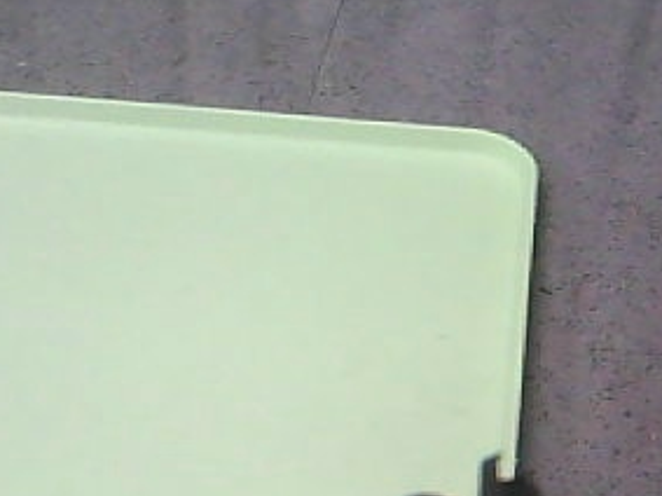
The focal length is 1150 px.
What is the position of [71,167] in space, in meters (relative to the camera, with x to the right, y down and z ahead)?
(-0.117, -0.036, 0.540)

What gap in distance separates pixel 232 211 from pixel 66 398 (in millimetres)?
122

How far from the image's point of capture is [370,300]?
46.0cm

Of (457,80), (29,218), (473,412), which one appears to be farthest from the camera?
(457,80)

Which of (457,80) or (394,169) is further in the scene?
(457,80)

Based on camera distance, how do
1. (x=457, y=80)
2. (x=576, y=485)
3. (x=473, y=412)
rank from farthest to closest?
(x=457, y=80) > (x=473, y=412) > (x=576, y=485)

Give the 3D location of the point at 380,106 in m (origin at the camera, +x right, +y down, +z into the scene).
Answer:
(0.025, -0.072, 0.583)

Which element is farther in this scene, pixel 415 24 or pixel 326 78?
pixel 415 24

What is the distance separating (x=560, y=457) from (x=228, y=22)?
1.174 ft

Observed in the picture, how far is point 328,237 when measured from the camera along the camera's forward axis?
494 millimetres

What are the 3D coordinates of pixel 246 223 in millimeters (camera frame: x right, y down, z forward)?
(-36, -11, 503)

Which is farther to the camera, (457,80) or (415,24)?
(415,24)

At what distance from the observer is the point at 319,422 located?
411mm

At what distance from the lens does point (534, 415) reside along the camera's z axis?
41.0 centimetres

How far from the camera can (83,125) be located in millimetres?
569

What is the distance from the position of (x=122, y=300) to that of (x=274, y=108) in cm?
15.9

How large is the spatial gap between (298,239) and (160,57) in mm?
183

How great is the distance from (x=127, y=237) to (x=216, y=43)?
179 millimetres

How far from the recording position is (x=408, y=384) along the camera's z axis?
1.388 ft

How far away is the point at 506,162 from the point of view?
0.53 meters

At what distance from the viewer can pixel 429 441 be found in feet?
1.31

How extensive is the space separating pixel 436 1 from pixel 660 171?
204mm

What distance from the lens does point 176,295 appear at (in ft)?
1.53
